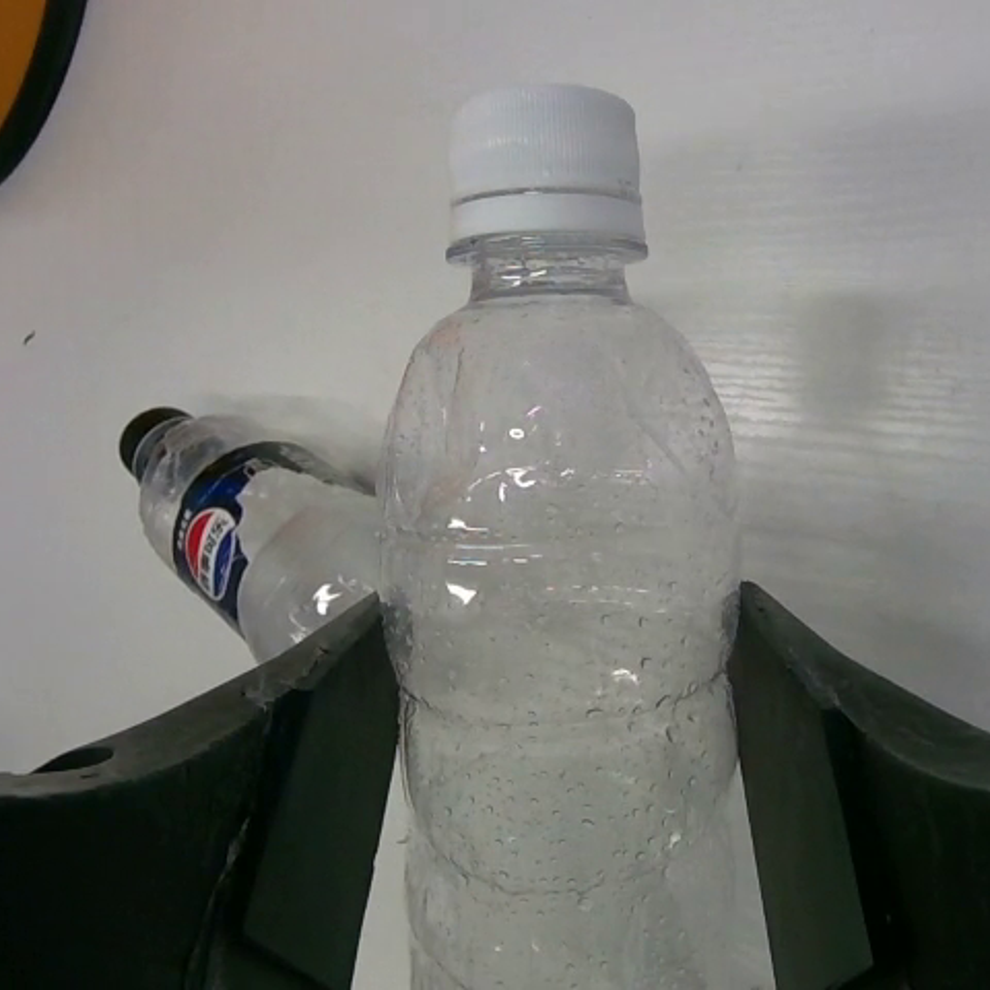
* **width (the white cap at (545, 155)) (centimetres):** 2.9
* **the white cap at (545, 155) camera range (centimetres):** 11.7
